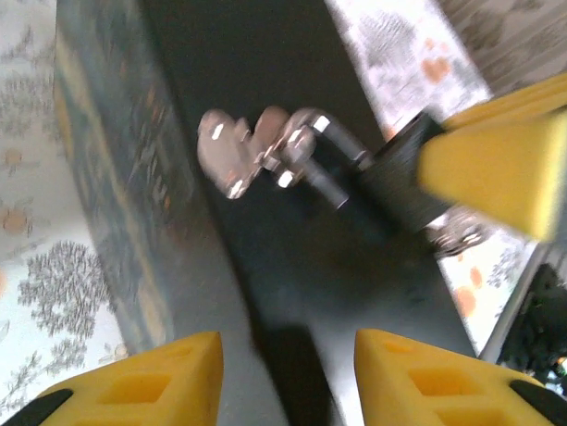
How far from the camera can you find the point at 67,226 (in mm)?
232

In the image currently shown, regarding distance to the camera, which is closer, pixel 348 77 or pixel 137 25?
pixel 137 25

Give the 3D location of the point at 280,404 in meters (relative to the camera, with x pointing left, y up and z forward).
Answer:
(0.001, -0.047, 0.088)

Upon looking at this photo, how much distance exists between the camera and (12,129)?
23.2 cm

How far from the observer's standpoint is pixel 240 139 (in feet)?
0.314

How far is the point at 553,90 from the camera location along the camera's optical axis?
10.9 cm

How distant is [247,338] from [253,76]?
7.6cm

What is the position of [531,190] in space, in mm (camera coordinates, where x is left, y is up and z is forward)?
(-62, 6, 90)

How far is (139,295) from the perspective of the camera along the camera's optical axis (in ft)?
0.577

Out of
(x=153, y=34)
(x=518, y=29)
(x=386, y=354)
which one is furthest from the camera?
(x=518, y=29)

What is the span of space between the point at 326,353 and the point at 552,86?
10.8 cm

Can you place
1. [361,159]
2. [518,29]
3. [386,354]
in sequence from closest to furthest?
[386,354], [361,159], [518,29]

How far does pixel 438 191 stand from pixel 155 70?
0.294ft

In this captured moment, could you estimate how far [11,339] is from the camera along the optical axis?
0.201 meters

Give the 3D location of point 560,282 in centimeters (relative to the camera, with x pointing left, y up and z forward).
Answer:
(-41.2, -10.4, 53.1)

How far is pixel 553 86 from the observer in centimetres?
11.3

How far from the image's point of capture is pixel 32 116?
24.0 cm

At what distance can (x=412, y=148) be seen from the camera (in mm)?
112

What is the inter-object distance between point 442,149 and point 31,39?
29.0cm

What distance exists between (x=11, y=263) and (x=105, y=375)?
0.628ft

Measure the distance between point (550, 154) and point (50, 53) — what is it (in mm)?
307

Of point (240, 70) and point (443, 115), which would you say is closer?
point (240, 70)

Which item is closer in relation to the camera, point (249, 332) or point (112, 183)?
point (249, 332)
